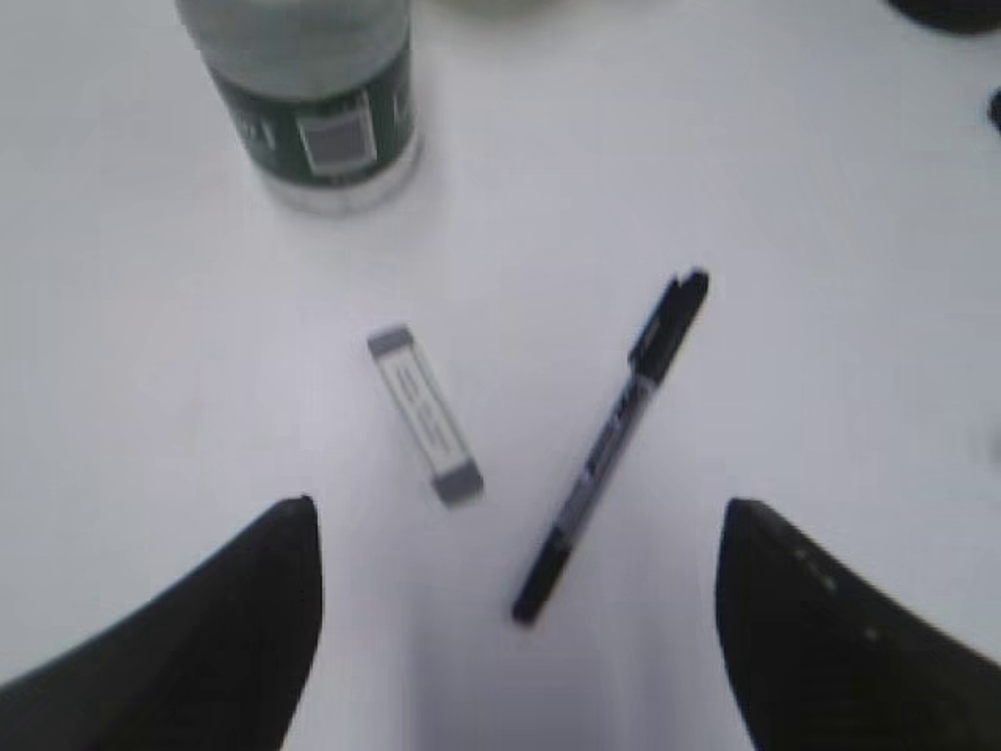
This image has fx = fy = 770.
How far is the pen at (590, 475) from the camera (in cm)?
25.9
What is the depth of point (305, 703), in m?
0.236
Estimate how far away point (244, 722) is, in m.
0.091
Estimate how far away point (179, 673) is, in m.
0.074
